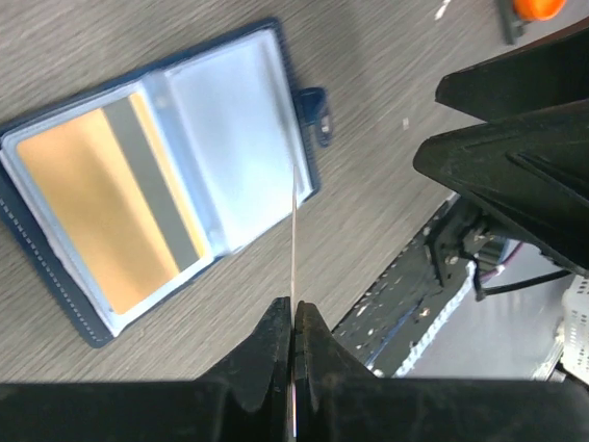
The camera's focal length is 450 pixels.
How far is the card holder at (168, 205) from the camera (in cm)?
21.5
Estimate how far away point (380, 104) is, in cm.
30.9
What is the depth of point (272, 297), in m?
0.289
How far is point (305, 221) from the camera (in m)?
0.291
